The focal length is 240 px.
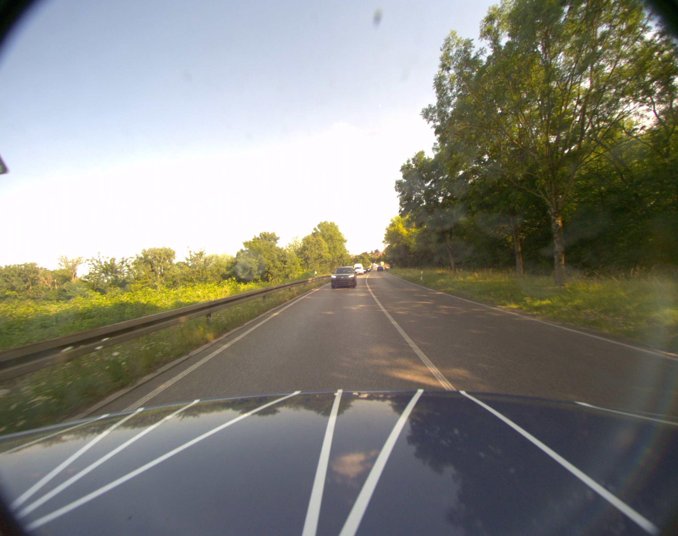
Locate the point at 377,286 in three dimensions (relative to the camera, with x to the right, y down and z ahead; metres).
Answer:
(3.04, 1.28, 19.75)

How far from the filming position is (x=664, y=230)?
15.8 meters

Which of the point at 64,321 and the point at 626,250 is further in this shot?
the point at 626,250

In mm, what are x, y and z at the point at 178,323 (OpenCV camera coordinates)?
(-3389, 1098, 4986)

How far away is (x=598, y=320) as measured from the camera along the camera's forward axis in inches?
234

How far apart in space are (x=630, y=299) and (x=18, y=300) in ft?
69.3

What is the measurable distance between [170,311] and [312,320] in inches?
205

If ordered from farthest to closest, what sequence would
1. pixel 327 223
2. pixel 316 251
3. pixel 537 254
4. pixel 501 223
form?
pixel 327 223 → pixel 316 251 → pixel 501 223 → pixel 537 254

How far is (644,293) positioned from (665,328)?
473cm

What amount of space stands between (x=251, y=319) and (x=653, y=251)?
24.5 m

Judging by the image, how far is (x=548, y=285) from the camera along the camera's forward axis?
42.5 feet

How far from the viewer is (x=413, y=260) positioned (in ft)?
218

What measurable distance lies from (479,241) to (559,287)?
19.2 metres

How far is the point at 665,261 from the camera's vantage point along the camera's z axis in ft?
49.4

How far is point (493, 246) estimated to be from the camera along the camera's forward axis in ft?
99.2

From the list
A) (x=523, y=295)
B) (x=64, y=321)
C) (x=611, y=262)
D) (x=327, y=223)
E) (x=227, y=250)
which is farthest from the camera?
(x=327, y=223)

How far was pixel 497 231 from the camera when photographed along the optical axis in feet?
91.2

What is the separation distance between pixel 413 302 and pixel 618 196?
19.7 metres

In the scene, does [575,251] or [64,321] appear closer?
[64,321]

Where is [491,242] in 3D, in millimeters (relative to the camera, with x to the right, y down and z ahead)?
(18347, -3382, 28890)

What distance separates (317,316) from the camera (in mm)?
8292

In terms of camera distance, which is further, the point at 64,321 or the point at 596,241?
the point at 596,241

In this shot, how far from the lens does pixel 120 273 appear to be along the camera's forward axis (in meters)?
21.9
